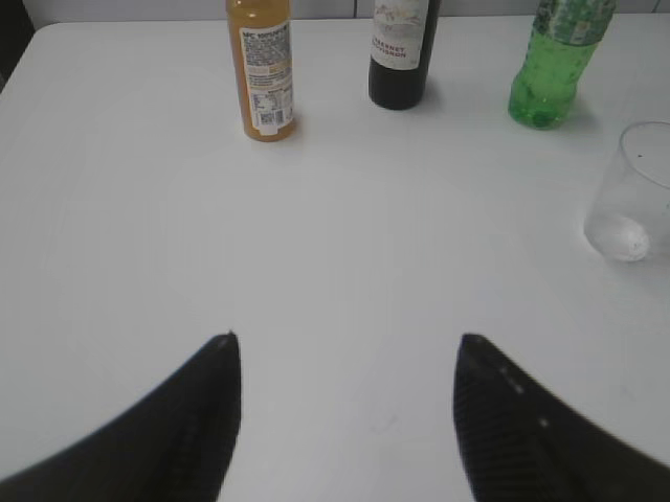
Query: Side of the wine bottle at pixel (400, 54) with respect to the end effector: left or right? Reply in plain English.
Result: Compared with the jaws, the wine bottle at pixel (400, 54) is off to the right.
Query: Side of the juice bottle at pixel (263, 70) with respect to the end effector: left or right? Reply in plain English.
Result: Compared with the jaws, the juice bottle at pixel (263, 70) is off to the left.
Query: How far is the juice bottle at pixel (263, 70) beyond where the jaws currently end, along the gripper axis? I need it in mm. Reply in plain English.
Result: Measured along the approach axis, the fingertips are short of the juice bottle at pixel (263, 70) by 364 mm.
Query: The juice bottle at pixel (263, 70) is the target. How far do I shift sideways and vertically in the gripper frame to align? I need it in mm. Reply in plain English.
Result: The in-plane displacement from the gripper axis to the juice bottle at pixel (263, 70) amounts to 68 mm left and 51 mm up.
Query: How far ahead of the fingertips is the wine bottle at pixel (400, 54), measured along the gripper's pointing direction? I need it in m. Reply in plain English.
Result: The along-axis distance from the fingertips to the wine bottle at pixel (400, 54) works out to 0.417 m.
